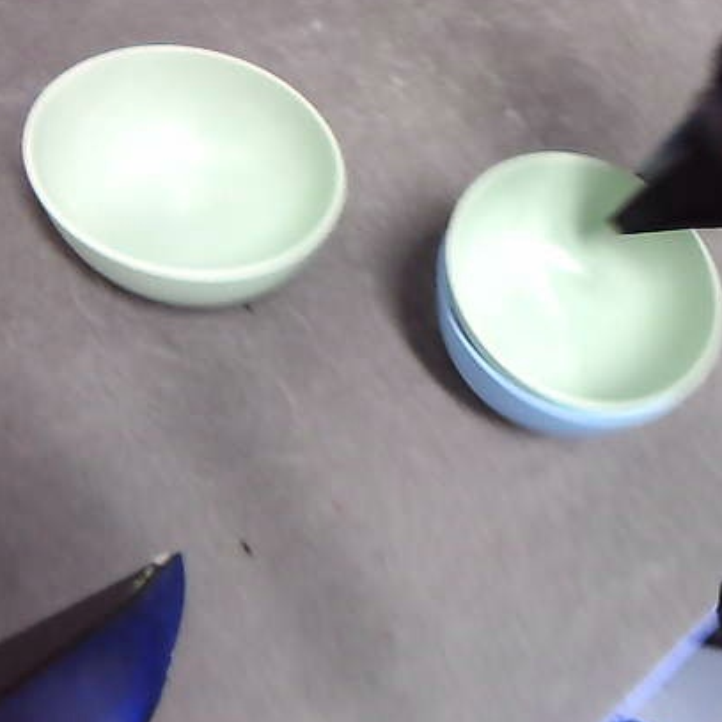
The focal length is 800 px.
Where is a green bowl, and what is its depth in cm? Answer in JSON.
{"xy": [600, 318], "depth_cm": 43.7}
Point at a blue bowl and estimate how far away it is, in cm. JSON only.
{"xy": [518, 405], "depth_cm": 36.8}
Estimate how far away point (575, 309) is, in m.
0.441
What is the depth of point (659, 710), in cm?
10.9
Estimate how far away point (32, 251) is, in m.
0.385
